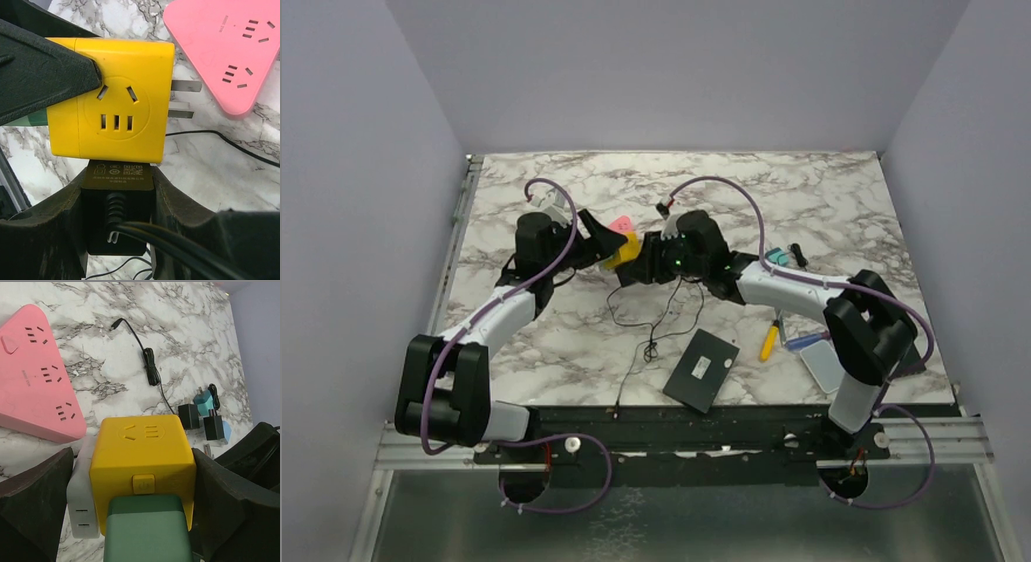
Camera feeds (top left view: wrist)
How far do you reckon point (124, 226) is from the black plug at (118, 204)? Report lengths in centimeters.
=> About 1.9 cm, straight-line.
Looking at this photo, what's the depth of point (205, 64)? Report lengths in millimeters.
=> Somewhere near 217 mm.
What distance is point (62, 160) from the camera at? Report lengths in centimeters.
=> Somewhere near 37.4 cm.
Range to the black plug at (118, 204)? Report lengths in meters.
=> Approximately 0.102 m.
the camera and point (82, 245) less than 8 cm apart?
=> No
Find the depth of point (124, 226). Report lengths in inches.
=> 3.3 in from the camera.
